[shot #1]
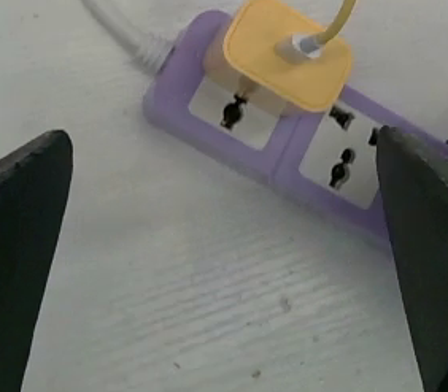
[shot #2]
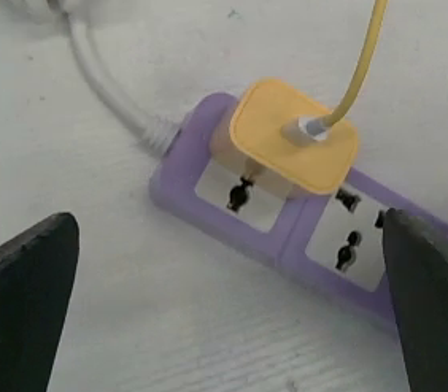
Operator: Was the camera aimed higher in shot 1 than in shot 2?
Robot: no
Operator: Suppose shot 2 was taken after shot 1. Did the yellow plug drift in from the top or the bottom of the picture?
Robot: the top
